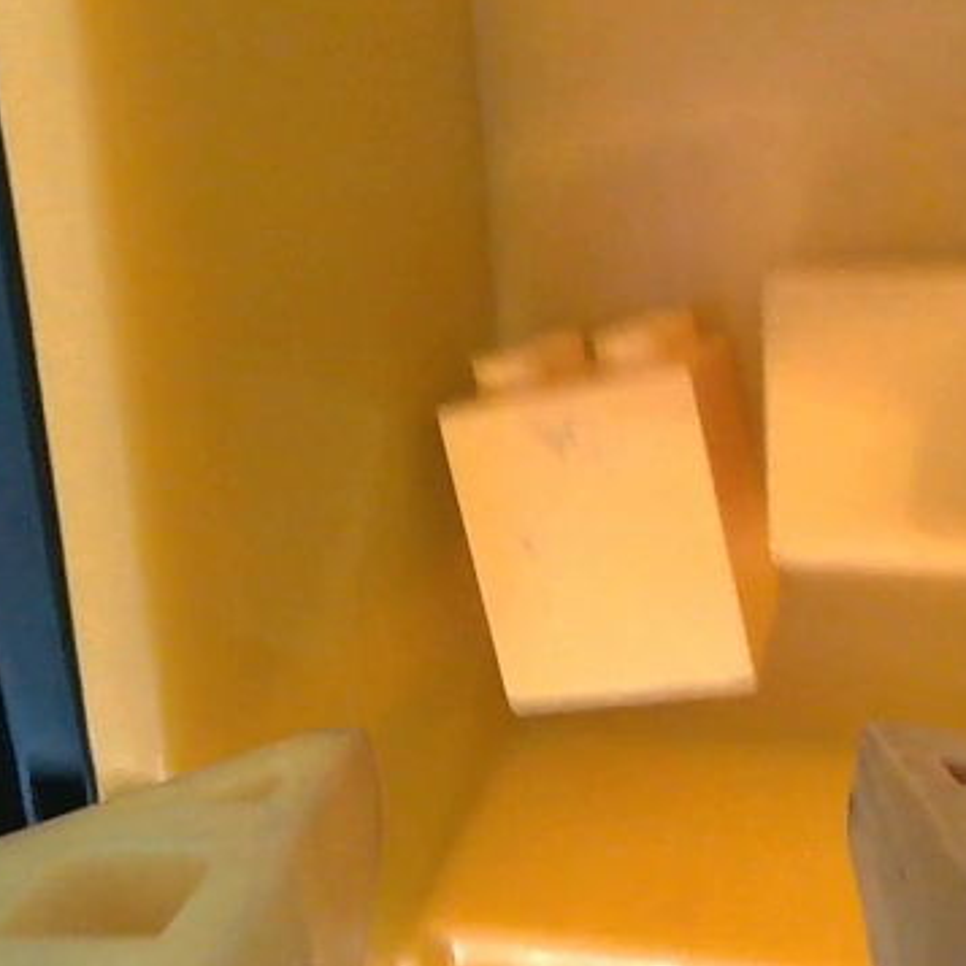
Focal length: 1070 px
How far apart sideways are the gripper tips and the yellow container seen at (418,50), and in what direction in millimeters? Number only. Positive means right.
=> -24
In the hand cam, gripper up or down to aim squarely at the yellow container?
=> up
Given the gripper's current pointing direction, how far ahead of the fingertips is the yellow container in millimeters? Number only.
=> 71
